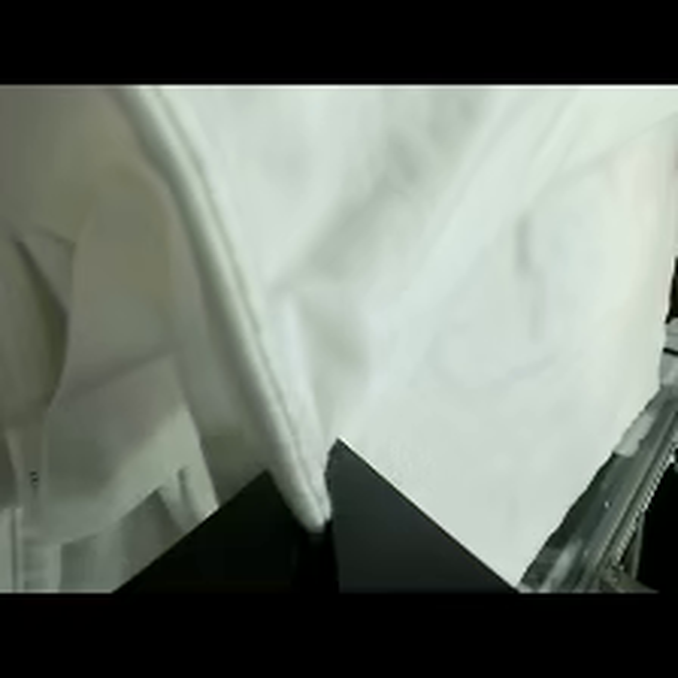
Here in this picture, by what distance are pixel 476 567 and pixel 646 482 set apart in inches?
30.52

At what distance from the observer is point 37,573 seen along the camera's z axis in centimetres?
13.4

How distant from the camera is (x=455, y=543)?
12.3 centimetres

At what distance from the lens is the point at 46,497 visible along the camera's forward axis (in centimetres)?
14.0

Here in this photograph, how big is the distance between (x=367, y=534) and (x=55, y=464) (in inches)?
2.64

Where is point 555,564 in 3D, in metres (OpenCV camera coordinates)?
(0.201, 0.179, 0.609)

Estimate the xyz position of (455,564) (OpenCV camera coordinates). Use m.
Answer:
(0.022, 0.034, 0.115)

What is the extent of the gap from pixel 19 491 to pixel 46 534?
1.0cm

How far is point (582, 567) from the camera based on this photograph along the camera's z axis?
68.4cm

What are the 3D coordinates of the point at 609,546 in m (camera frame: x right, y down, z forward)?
(0.291, 0.194, 0.719)

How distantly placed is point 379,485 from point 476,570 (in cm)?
3.1

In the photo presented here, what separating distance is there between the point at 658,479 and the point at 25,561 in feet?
2.69

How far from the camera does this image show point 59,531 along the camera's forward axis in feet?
0.48

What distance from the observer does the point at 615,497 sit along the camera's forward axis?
74.6cm

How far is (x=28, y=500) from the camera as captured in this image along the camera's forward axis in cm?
13.3

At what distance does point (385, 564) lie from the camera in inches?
4.57

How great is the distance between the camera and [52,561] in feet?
0.47
